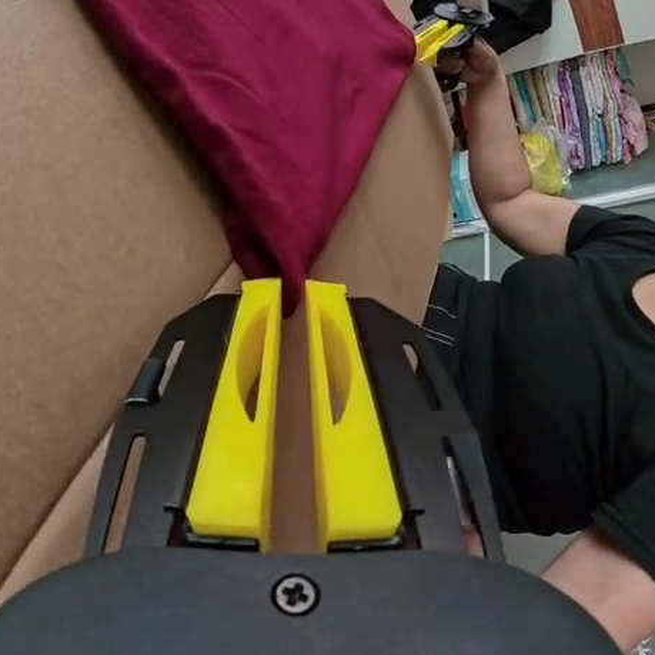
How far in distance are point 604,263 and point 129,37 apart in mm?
633

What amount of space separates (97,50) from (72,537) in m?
0.26

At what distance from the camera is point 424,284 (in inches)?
25.43

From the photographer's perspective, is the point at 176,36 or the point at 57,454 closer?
the point at 57,454

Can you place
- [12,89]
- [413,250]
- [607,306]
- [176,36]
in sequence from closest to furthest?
[12,89]
[176,36]
[607,306]
[413,250]

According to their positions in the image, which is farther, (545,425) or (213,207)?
(545,425)

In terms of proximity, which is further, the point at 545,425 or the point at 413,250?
the point at 413,250

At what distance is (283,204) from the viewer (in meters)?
0.26

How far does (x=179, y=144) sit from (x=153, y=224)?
6.0 cm

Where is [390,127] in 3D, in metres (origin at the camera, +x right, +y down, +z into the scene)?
(0.102, -0.302, 0.566)

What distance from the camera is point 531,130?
257.0cm

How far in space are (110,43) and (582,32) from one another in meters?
3.15

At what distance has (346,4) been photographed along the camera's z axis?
45.8cm

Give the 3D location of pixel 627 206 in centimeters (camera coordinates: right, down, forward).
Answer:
(213.9, -77.8, 232.8)

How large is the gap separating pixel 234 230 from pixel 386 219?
1.014 feet

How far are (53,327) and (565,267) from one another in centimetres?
64.8

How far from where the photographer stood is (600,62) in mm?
2148

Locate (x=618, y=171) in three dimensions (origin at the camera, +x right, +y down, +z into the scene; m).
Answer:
(2.344, -1.140, 2.581)

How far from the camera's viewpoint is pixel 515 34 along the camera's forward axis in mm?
1998

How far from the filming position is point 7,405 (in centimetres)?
13.4

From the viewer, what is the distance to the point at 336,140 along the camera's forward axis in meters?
0.38

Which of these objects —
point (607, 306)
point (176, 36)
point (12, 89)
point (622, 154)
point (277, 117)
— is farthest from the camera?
point (622, 154)

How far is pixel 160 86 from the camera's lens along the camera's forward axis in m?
0.20
